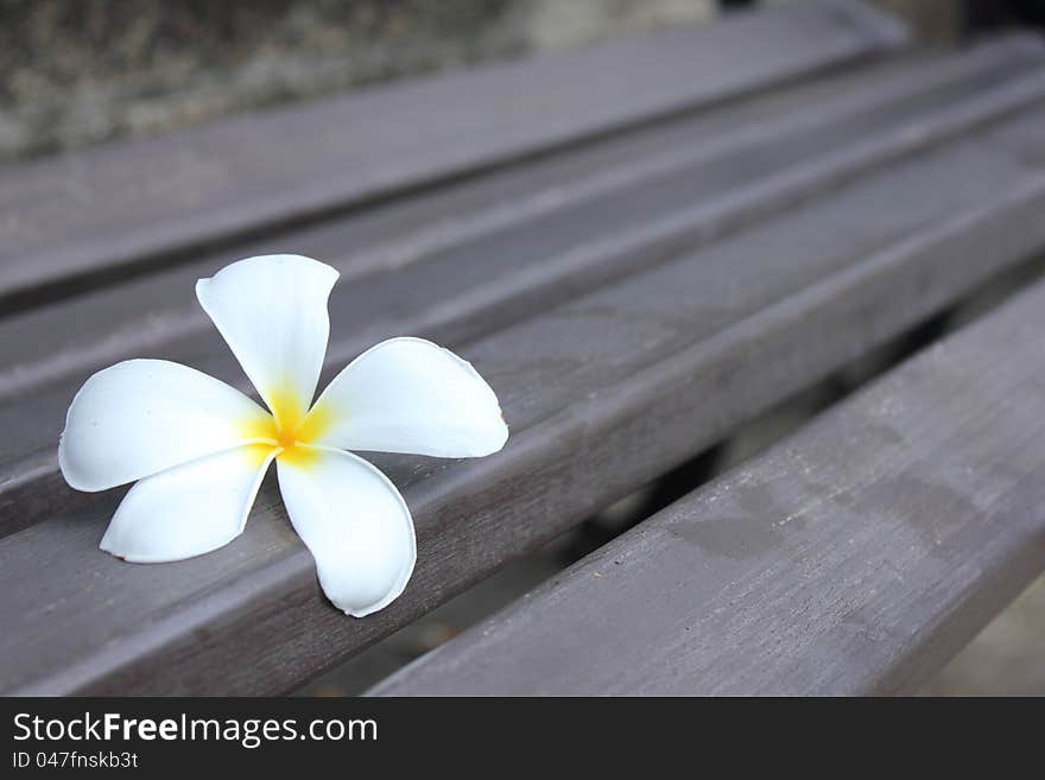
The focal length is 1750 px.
The real width of the white frangipani flower is roughly 72 mm.
From where the picture was taken, the white frangipani flower is about 293 mm away.
